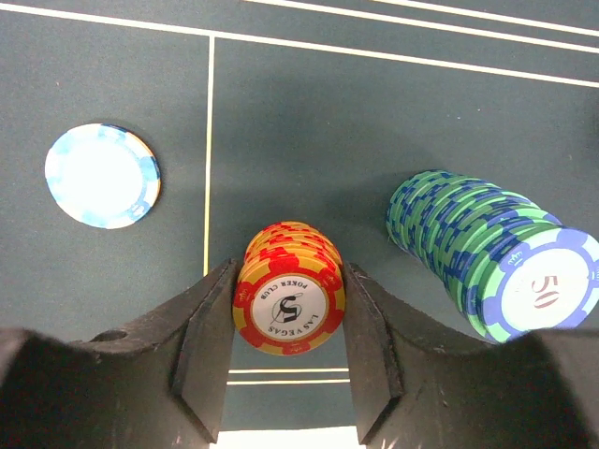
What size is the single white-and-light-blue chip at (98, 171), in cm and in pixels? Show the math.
Physical span ~ 4.0 cm
Endpoints: (62, 135), (143, 216)
Span in the image = sqrt((143 - 62)**2 + (216 - 135)**2) = 115 px
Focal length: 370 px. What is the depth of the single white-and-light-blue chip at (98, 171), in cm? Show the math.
Distance = focal length * physical span / span in the image = 370 * 4.0 / 115 = 12.9 cm
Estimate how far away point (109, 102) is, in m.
0.135
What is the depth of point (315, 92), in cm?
14.4
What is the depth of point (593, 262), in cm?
10.6
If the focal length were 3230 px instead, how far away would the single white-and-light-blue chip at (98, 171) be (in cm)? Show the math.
Distance = focal length * physical span / span in the image = 3230 * 4.0 / 115 = 112.3 cm
